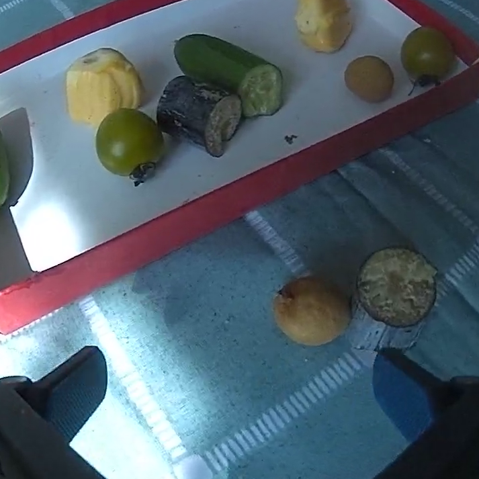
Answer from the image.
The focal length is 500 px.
1. If this image were a map with north pointing down, which of the green tomato located at x=127, y=138 or the small brown round fruit located at x=310, y=310 would lie further north? Answer in JSON.
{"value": "the small brown round fruit"}
2. If the green tomato located at x=127, y=138 got shoved away from the dark cut cucumber stub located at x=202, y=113, would it move to the right from the camera's view? Answer in JSON.
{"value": "no"}
3. Starting at the green tomato located at x=127, y=138 in the picture, which direction, left or right, leads horizontally to the dark cut cucumber stub? Answer in JSON.
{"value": "right"}
4. Taking image rows numbered from the top, is the row of the dark cut cucumber stub minus the row of the small brown round fruit located at x=310, y=310 negative or positive? Answer in JSON.
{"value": "negative"}
